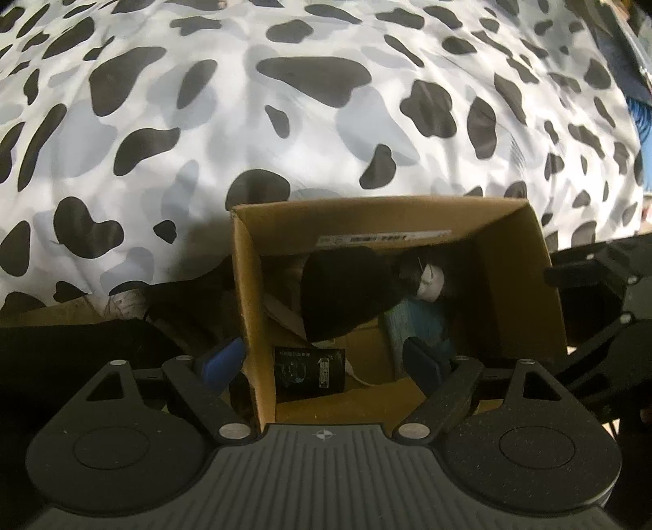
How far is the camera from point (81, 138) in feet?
0.582

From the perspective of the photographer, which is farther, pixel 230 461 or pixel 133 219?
pixel 133 219

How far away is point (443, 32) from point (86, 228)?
0.487 m

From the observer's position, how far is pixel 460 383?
8.0 centimetres

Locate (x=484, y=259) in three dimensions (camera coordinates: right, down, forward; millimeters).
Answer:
(174, -14, 295)

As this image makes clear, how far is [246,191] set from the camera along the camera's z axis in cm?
22.0

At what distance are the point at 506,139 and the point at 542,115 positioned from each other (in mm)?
141

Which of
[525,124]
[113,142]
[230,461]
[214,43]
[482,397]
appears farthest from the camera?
[525,124]

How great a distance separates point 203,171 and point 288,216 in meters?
0.078

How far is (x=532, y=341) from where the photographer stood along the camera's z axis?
0.760ft

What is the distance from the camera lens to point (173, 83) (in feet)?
0.663

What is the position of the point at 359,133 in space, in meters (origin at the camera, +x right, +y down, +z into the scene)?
(0.030, -0.117, 0.236)

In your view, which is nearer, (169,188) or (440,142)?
(169,188)

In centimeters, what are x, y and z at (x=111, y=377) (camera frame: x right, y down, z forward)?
(-6.8, 3.4, 7.5)

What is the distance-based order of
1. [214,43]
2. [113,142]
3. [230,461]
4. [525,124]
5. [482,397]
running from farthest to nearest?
[525,124]
[214,43]
[113,142]
[482,397]
[230,461]

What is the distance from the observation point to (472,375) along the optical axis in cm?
8.4

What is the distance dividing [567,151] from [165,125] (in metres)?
0.494

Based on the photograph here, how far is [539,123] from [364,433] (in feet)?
1.474

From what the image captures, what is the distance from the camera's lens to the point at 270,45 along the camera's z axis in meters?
0.238

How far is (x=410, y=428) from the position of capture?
0.061 metres

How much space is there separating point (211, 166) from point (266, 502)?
21.9 cm

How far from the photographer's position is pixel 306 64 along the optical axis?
23.9 cm
